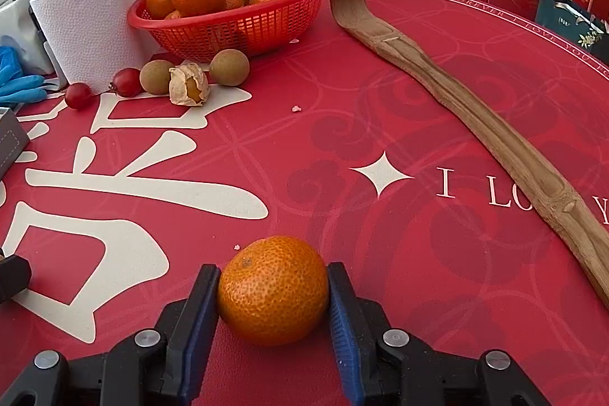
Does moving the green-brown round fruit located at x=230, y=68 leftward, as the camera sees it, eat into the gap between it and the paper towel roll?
yes
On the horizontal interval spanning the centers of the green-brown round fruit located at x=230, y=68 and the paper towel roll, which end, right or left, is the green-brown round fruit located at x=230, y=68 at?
right
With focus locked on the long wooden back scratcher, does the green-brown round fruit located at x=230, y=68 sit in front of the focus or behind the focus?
behind the focus
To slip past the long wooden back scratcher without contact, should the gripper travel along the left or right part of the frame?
left
